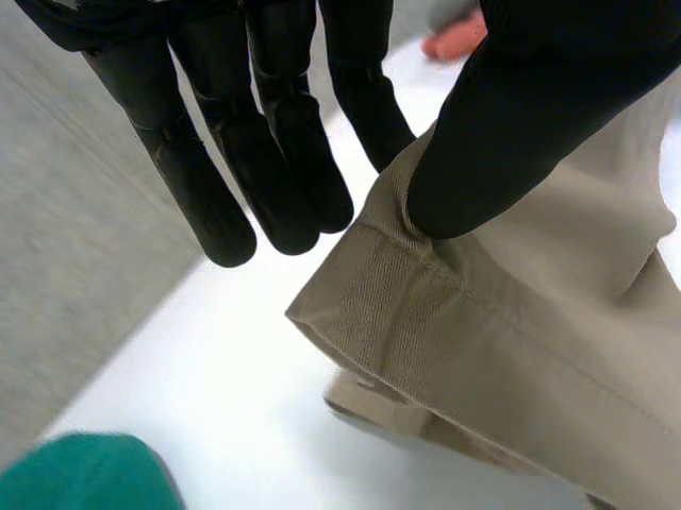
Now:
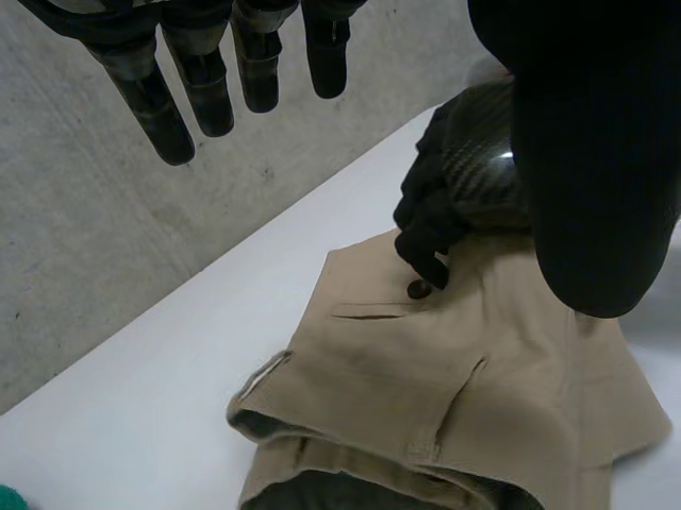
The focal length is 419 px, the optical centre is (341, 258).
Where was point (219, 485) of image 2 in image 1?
[290, 398]
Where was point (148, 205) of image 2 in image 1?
[157, 192]
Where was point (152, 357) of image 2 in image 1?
[198, 322]
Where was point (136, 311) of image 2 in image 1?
[168, 289]
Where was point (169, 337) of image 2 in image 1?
[207, 303]
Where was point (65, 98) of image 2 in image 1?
[62, 106]
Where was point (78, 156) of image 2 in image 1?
[86, 159]
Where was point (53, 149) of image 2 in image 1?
[63, 156]
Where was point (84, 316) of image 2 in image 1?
[125, 301]
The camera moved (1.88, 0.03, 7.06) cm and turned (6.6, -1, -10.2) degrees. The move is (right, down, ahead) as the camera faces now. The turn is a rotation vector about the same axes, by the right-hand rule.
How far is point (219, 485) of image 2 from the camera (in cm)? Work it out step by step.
Same point in image 1: (290, 398)
Lens distortion: small
Corrected for the turn = (290, 398) rotated by (-6.6, 1, 10.2) degrees = (266, 442)
Parallax in x = 266 − 219 = 47 px
Pixels from centre = 266 − 341 = -75 px
Depth = (focal length × move right − pixels from centre × move ahead) / parallax = (419 × 1.88 − (-75) × 7.06) / 47 = (787.72 − (-529.5)) / 47 = 1317.22 / 47 = 28.0 cm
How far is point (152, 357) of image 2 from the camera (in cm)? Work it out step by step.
Same point in image 1: (198, 322)
Lens distortion: small
Corrected for the turn = (198, 322) rotated by (-6.6, 1, 10.2) degrees = (190, 345)
Parallax in x = 190 − 152 = 38 px
Pixels from centre = 190 − 341 = -151 px
Depth = (focal length × move right − pixels from centre × move ahead) / parallax = (419 × 1.88 − (-151) × 7.06) / 38 = (787.72 − (-1066.06)) / 38 = 1853.78 / 38 = 48.8 cm
